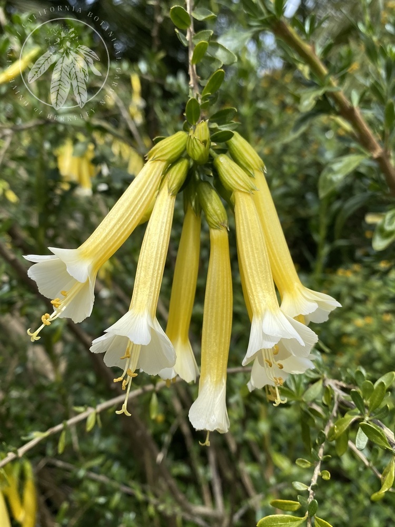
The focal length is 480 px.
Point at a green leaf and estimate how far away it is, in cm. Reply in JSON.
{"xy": [337, 172], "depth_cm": 21.2}
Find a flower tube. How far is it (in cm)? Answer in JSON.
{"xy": [141, 315], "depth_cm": 14.9}
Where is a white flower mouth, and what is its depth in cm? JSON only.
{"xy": [135, 348], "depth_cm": 15.9}
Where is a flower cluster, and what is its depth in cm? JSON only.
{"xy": [254, 258], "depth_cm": 15.4}
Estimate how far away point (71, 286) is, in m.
0.163
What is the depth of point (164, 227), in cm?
15.5
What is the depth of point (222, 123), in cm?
16.1
